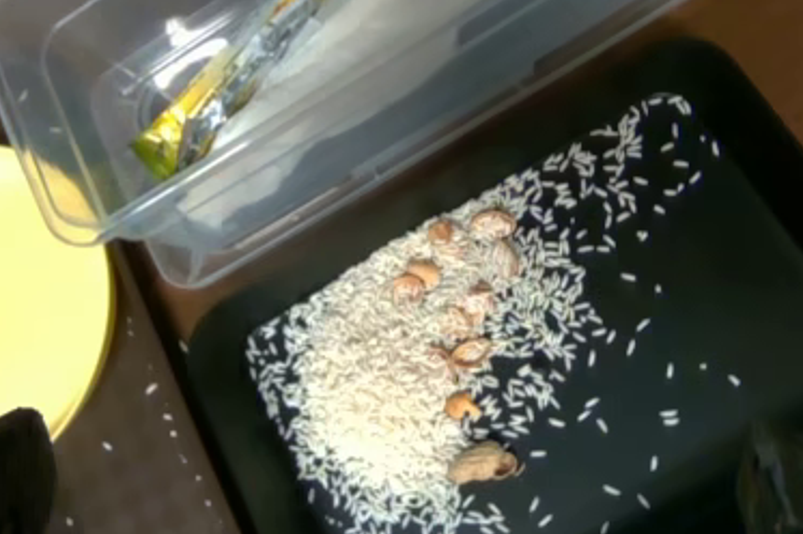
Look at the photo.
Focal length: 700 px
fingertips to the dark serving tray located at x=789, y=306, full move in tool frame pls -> right by 17.1 cm / down by 8.7 cm / forward by 18.5 cm
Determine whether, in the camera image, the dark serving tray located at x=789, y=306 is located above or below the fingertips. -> above
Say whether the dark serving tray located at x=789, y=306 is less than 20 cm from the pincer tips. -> no
